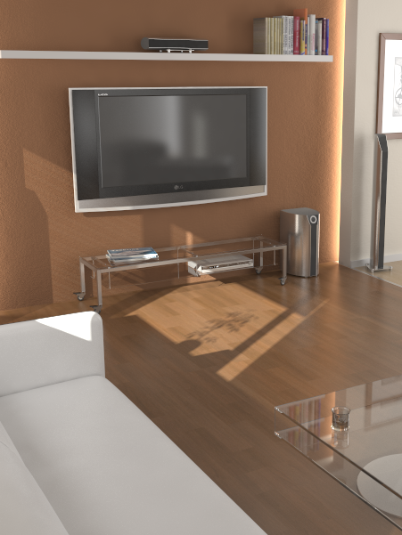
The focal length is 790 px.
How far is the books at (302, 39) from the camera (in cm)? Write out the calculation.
Edge pixels: (302, 19), (303, 54)
Real size ≈ 28.5 cm
Size in pixels = √((303 − 302)² + (54 − 19)²) = 35 px
Depth = focal length × real size / size in pixels = 790 × 28.5 / 35 = 643.3 cm
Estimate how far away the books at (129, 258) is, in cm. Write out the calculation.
Edge pixels: (107, 258), (158, 257)
Real size ≈ 37.7 cm
Size in pixels = √((158 − 107)² + (258 − 257)²) = 51 px
Depth = focal length × real size / size in pixels = 790 × 37.7 / 51 = 584.0 cm
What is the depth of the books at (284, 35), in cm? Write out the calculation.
Edge pixels: (282, 15), (282, 54)
Real size ≈ 30.5 cm
Size in pixels = 54 − 15 = 39 px
Depth = focal length × real size / size in pixels = 790 × 30.5 / 39 = 617.8 cm
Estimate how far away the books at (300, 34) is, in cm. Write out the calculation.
Edge pixels: (300, 8), (301, 53)
Real size ≈ 36.3 cm
Size in pixels = √((301 − 300)² + (53 − 8)²) = 45 px
Depth = focal length × real size / size in pixels = 790 × 36.3 / 45 = 637.3 cm
